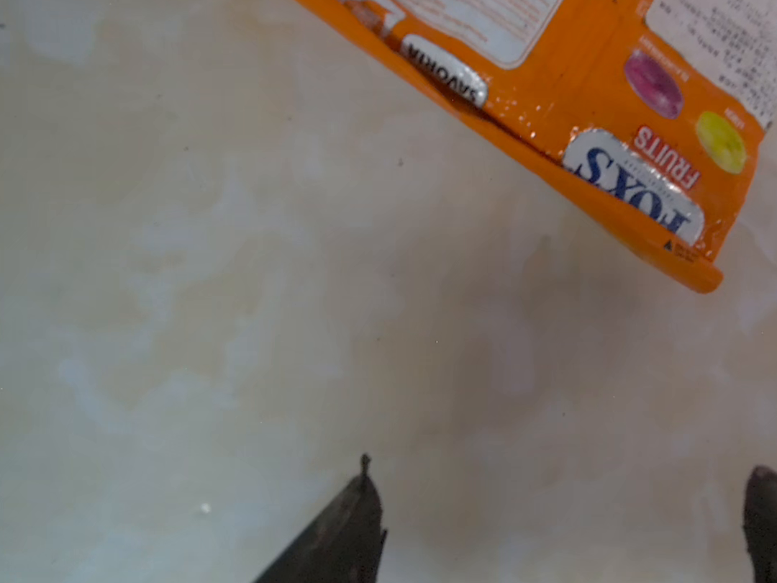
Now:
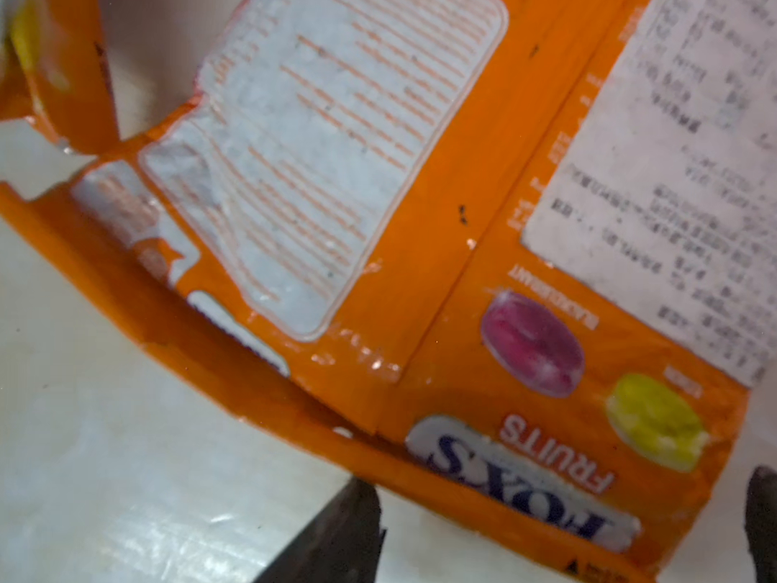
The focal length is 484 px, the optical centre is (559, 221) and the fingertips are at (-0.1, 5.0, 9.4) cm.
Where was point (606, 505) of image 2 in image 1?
[690, 199]
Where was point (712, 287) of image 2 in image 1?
[746, 67]
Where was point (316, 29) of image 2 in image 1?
out of view
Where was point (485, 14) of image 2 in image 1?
out of view
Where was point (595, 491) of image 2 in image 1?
[685, 187]
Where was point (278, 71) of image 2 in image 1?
out of view
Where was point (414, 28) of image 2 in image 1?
out of view
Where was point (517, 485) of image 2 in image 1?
[636, 187]
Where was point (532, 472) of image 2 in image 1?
[648, 175]
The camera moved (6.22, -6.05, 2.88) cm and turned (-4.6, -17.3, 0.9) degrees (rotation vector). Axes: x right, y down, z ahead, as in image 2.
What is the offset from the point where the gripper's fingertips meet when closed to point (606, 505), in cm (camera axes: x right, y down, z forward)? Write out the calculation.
Same point in image 1: (690, 199)
Lens distortion: small
With the camera's turn undone = (690, 199) rotated by (4.6, 17.3, -0.9) degrees = (868, 150)
Shift in y = 150 - 505 = -355 px
Pixels from centre = 150 - 221 = -71 px
Depth = (focal length * move down - pixels from centre * move ahead) / shift = (484 * (-6.05) - (-71) * 2.88) / (-355) = (-2928.2 - (-204.48)) / (-355) = -2723.72 / (-355) = 7.7 cm
Right of the camera: about 0.8 cm
Down from the camera: about 4.2 cm
Offset = (right, down, depth) - fingertips = (0.8, 4.2, 7.7) - (-0.1, 5.0, 9.4) = (0.9, -0.8, -1.7) cm
Between the fingers? maybe
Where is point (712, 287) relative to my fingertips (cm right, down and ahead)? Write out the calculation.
Same point in image 1: (746, 67)
Lens distortion: small
With the camera's turn undone = (746, 67) rotated by (4.6, 17.3, -0.9) degrees = (950, -17)
Shift in y = -17 - 287 = -304 px
Pixels from centre = -17 - 221 = -238 px
Depth = (focal length * move down - pixels from centre * move ahead) / shift = (484 * (-6.05) - (-238) * 2.88) / (-304) = (-2928.2 - (-685.44)) / (-304) = -2242.76 / (-304) = 7.4 cm
Right of the camera = (x - centre x) * depth / focal length = (712 - 559) * 7.4 / 484 = 2.3 cm
Down from the camera = (y - centre y) * depth / focal length = (287 - 221) * 7.4 / 484 = 1.0 cm
Offset = (right, down, depth) - fingertips = (2.3, 1.0, 7.4) - (-0.1, 5.0, 9.4) = (2.4, -4.0, -2.0) cm
Between the fingers? no
